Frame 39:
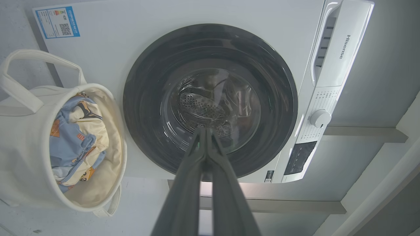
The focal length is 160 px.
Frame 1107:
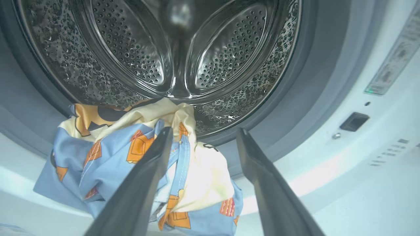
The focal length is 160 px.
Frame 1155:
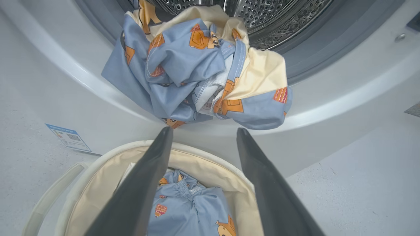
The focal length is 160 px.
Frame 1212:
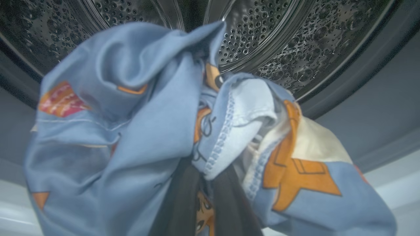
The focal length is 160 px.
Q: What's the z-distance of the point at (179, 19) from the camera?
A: 37.3 centimeters.
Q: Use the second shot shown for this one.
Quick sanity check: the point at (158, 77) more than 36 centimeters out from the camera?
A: Yes.
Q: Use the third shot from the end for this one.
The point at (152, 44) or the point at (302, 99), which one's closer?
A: The point at (302, 99).
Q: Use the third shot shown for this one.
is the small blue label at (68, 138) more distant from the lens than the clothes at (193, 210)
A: Yes.
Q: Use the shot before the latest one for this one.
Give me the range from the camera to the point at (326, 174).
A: 59.4 centimeters.
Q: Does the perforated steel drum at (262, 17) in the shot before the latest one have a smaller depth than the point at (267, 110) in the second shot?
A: No.
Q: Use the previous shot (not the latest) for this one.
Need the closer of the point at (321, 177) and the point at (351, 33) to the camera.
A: The point at (351, 33).
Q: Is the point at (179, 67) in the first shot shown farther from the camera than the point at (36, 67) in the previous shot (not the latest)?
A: Yes.
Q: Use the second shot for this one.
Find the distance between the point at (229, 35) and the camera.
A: 45.0 centimeters.
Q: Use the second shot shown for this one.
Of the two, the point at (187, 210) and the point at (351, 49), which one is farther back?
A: The point at (187, 210).
